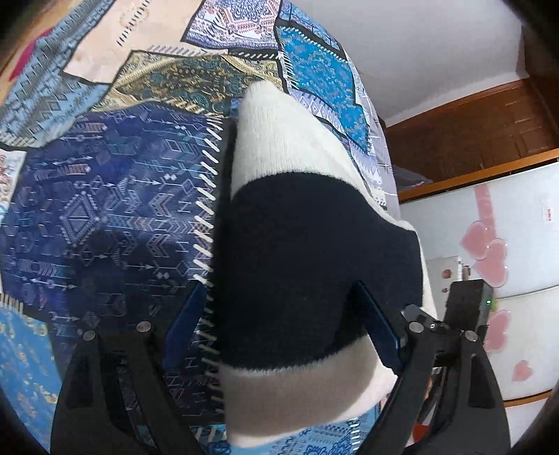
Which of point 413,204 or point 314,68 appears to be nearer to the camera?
point 314,68

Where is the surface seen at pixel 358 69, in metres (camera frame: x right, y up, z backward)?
(0.616, 1.228, -1.281)

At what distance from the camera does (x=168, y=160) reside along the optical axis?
5.20 inches

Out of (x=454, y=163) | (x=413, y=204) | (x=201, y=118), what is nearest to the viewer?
(x=201, y=118)

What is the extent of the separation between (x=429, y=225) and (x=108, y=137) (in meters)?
1.475

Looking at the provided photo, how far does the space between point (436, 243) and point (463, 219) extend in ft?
0.782

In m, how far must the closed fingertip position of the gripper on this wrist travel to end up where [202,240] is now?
0.059

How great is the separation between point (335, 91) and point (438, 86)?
6.254ft

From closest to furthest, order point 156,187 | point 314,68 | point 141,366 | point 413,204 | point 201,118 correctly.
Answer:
point 141,366, point 156,187, point 201,118, point 314,68, point 413,204

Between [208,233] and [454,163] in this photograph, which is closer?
[208,233]

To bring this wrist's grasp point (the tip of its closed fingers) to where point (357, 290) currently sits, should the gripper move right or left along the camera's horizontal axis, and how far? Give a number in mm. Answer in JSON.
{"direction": "right", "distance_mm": 40}

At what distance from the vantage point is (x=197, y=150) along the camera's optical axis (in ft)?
0.476

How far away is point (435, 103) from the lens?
1462 millimetres

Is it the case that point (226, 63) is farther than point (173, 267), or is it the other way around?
point (226, 63)

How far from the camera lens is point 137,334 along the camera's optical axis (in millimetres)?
61

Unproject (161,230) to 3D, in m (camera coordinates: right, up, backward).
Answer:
(-0.078, -0.003, -0.126)

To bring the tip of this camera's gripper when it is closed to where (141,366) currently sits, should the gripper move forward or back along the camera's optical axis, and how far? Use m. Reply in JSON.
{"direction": "back", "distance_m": 0.084}

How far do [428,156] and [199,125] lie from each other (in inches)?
83.84

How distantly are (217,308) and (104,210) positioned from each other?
3.97 inches

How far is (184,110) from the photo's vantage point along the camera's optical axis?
0.159 meters

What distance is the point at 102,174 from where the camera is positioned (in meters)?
0.105

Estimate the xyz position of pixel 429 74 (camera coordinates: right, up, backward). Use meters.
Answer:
(1.291, 1.305, -1.163)

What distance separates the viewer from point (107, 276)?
9.9cm

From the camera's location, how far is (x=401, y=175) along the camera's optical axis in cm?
154.7

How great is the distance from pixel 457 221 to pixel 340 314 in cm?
135.2

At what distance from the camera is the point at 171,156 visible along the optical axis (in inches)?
5.26

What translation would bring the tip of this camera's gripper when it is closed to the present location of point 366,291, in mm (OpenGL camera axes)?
(42, 3, 35)
